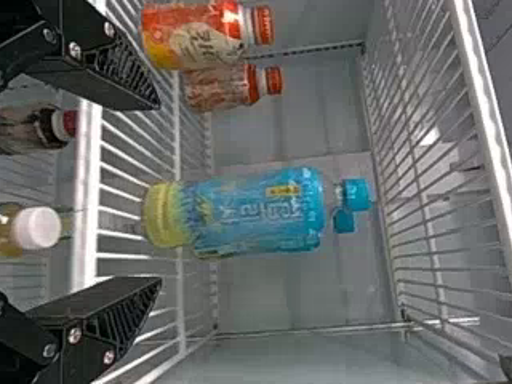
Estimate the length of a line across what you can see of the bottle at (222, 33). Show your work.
True size ~ 12.7 cm
Opposite edges: (143, 37), (272, 32)
Apparent size = sqrt((272 - 143)**2 + (37 - 32)**2) = 129 px
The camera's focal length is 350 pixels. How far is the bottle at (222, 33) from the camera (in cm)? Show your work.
Distance from the camera = focal length * true size / apparent size = 350 * 12.7 / 129 = 34.5 cm
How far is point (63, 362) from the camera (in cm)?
10.9
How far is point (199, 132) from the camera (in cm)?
55.4
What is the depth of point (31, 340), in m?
0.098
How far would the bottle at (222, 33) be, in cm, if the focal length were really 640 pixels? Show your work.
Distance from the camera = focal length * true size / apparent size = 640 * 12.7 / 129 = 63.0 cm
